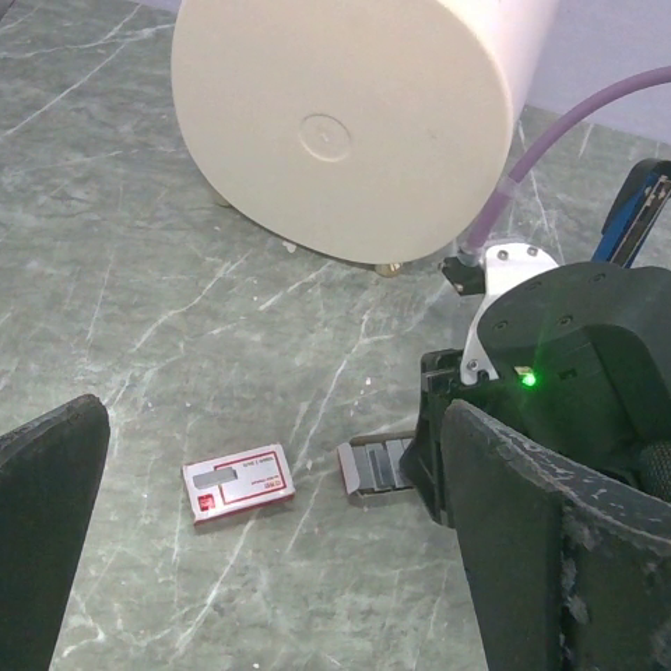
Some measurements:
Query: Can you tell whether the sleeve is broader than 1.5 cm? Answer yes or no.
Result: Yes
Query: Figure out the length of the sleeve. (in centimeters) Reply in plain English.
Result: Roughly 6.8 cm at its longest.
